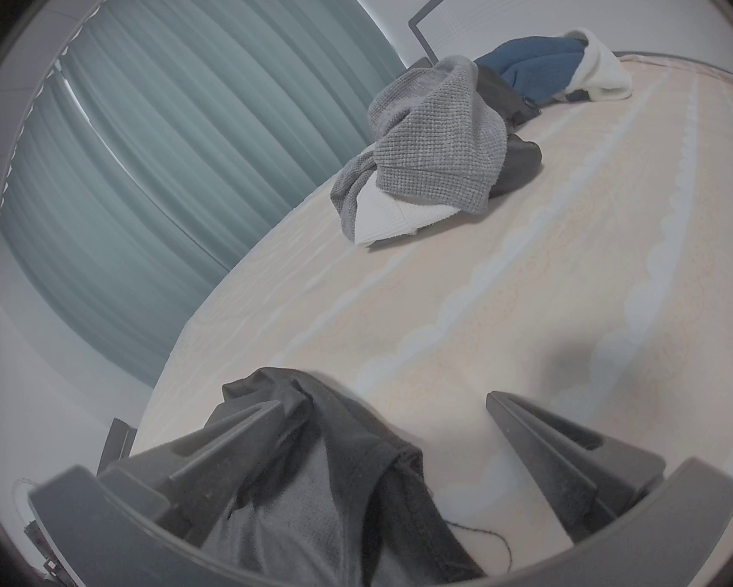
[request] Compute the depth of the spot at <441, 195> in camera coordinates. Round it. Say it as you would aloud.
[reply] fourteen centimetres
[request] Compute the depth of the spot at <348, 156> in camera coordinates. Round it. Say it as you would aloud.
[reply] one hundred twenty centimetres
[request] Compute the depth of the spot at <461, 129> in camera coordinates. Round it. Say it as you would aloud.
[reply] twelve centimetres
